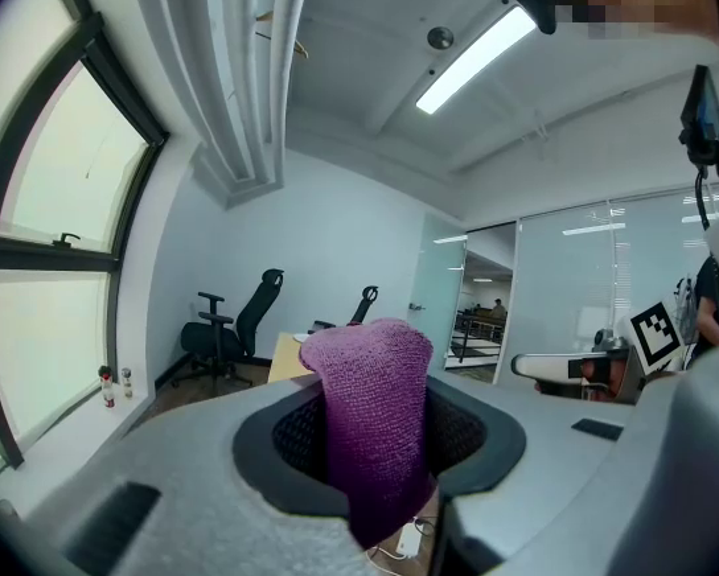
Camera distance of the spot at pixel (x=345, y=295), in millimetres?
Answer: 2344 millimetres
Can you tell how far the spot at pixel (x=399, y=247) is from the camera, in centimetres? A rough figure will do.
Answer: 252 centimetres
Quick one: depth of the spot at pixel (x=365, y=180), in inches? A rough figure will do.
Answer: 92 inches
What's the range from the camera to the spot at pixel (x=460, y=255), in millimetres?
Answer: 2816 millimetres
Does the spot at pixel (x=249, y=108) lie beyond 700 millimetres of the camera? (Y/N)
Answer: Y
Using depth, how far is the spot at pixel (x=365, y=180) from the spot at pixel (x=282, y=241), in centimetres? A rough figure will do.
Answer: 129 centimetres
